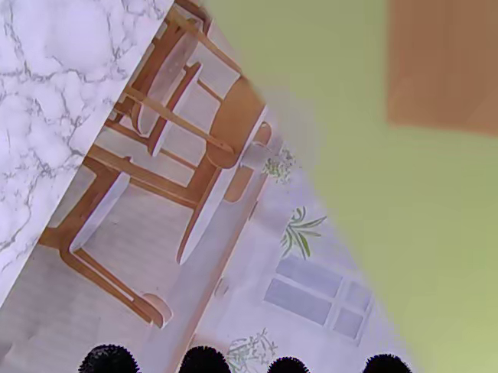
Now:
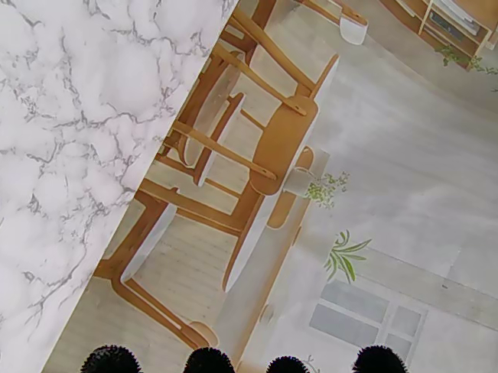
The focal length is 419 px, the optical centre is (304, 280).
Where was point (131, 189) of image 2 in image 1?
[79, 153]
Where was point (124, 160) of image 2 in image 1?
[72, 121]
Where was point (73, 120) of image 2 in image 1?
[16, 71]
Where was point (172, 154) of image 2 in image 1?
[125, 122]
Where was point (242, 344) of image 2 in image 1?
[196, 317]
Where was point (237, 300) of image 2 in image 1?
[192, 273]
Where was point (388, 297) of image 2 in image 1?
[343, 273]
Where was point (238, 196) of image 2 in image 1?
[194, 168]
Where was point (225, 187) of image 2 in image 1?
[181, 158]
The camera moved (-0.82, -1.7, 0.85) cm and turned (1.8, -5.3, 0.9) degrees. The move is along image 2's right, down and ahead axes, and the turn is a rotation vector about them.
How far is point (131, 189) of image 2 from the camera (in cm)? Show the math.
Same point in image 1: (79, 153)
Lens distortion: small
Without the rotation = (79, 153) rotated by (-1.8, 5.3, -0.9) degrees = (127, 175)
Shift in y = 175 - 189 = -14 px
Pixels from centre = 175 - 280 = -105 px
Depth = (focal length × move down - pixels from centre × move ahead) / shift = (419 × (-1.7) - (-105) × 0.85) / (-14) = (-712.3 - (-89.25)) / (-14) = -623.05 / (-14) = 44.5 cm
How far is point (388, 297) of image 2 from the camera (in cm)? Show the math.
Same point in image 1: (343, 273)
Lens distortion: small
Without the rotation = (343, 273) rotated by (-1.8, 5.3, -0.9) degrees = (383, 285)
Shift in y = 285 - 297 = -12 px
Pixels from centre = 285 - 280 = 5 px
Depth = (focal length × move down - pixels from centre × move ahead) / shift = (419 × (-1.7) - 5 × 0.85) / (-12) = (-712.3 - 4.25) / (-12) = -716.55 / (-12) = 59.7 cm
